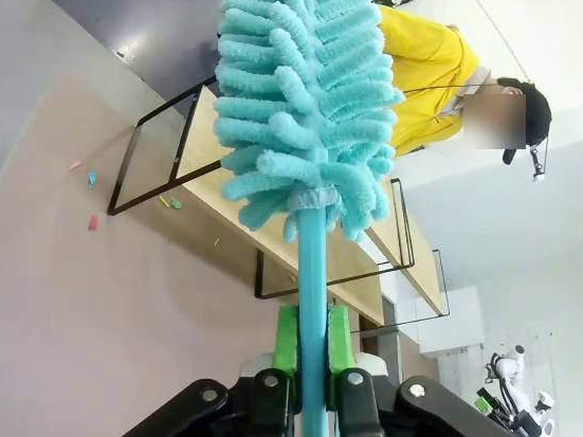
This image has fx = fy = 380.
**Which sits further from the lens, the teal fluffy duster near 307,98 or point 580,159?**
point 580,159

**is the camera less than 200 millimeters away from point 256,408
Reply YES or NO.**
YES

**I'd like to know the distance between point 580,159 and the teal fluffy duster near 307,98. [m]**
around 2.752 meters

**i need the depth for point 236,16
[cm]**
around 11.4 centimeters

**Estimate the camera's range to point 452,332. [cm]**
around 232.9 centimeters

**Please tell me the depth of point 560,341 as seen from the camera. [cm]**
around 271.4 centimeters

